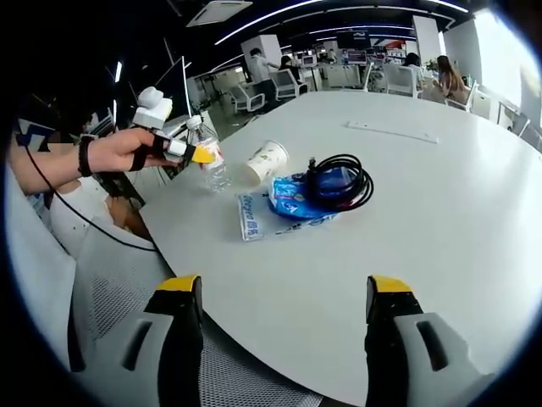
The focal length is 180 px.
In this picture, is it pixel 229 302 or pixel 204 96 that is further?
pixel 204 96

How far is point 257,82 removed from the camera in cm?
295.2

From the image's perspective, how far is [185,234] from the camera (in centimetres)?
31.3

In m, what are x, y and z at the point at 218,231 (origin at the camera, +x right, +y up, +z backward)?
(-0.105, -0.057, -0.298)

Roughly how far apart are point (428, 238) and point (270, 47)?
5451 mm

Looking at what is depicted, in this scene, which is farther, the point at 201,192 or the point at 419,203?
the point at 201,192

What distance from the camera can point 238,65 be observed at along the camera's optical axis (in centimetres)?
412.8

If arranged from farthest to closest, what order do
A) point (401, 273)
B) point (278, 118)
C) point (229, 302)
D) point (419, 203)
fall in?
1. point (278, 118)
2. point (419, 203)
3. point (229, 302)
4. point (401, 273)

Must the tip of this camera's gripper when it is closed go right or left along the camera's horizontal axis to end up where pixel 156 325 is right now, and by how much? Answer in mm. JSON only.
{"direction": "left", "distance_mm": 64}

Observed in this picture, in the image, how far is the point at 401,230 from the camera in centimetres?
20.6

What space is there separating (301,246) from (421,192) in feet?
0.75

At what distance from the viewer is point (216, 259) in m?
0.26

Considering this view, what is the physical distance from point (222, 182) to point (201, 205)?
0.07 meters

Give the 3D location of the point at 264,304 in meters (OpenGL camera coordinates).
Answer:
(-0.017, -0.127, -0.187)

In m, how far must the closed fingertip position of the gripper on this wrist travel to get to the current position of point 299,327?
0.09

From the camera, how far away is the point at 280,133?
0.56 meters

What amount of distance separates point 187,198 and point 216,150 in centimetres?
16.2

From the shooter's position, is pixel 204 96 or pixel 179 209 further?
pixel 204 96

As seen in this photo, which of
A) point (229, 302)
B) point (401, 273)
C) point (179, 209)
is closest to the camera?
point (401, 273)

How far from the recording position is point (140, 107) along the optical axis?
21.3 centimetres

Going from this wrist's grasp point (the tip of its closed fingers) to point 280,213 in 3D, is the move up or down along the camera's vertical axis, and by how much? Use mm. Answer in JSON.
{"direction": "up", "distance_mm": 35}

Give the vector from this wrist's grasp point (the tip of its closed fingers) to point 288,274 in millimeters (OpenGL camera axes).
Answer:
(0, -40, -83)

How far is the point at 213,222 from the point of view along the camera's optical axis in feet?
1.05

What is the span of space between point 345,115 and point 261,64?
3.25m

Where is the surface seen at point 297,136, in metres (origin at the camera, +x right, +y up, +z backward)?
(0.055, 0.182, -0.507)

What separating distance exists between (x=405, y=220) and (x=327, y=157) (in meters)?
0.23

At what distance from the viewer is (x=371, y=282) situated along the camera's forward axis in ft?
0.30
